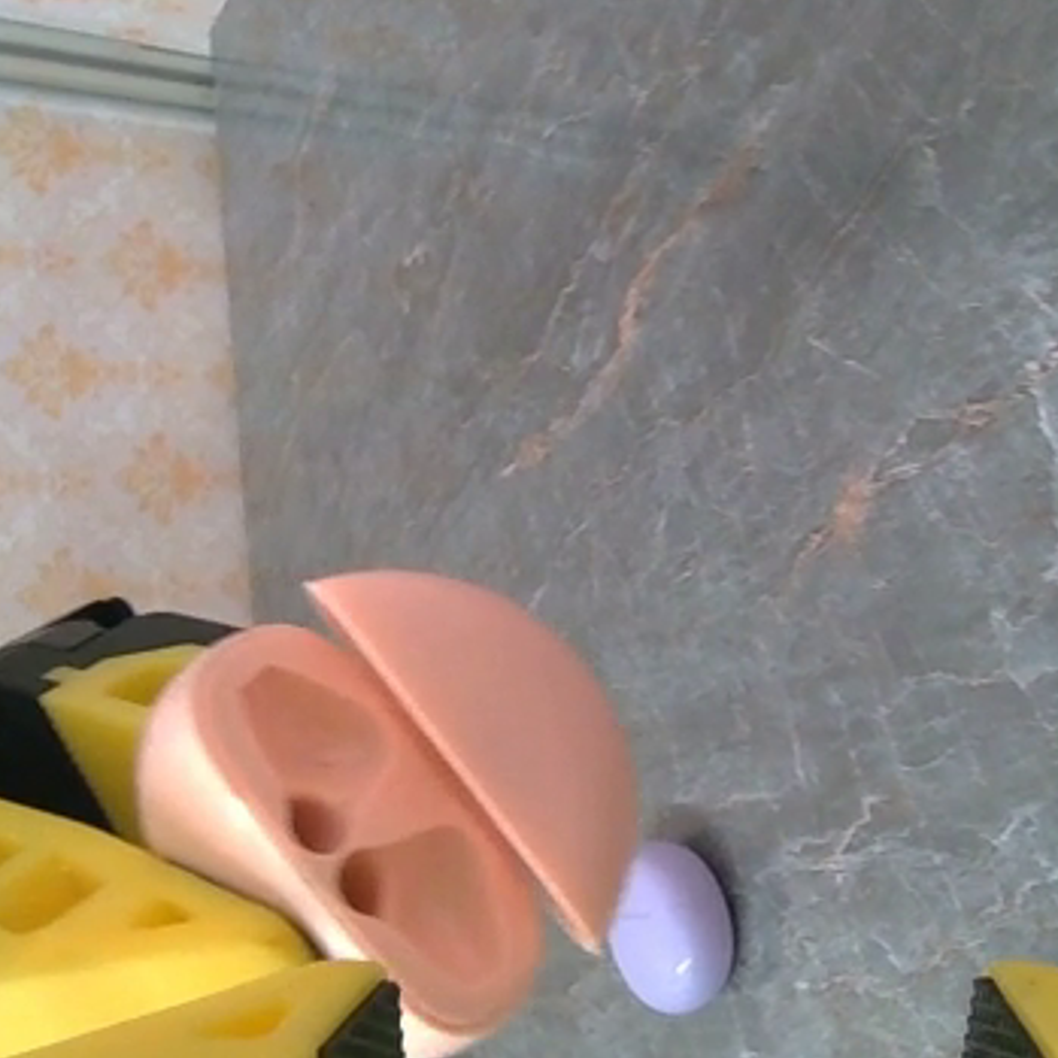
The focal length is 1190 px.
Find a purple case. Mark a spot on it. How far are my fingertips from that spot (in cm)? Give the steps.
Where the fingertips would meet: at (683, 1014), depth ≈ 9.3 cm
Purple case: at (671, 929), depth ≈ 33.4 cm
Ahead = object depth − fingertip depth = 33.4 − 9.3 = 24.1 cm
Right of the fingertips ≈ -0.3 cm
Down from the fingertips ≈ 6.6 cm
Straight-line distance = √(ahead² + right² + down²) = √(24.1² + (-0.3)² + 6.6²) = 25.0 cm
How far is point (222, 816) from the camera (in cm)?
11.5
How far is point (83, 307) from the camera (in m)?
0.76
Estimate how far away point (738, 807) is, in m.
0.34
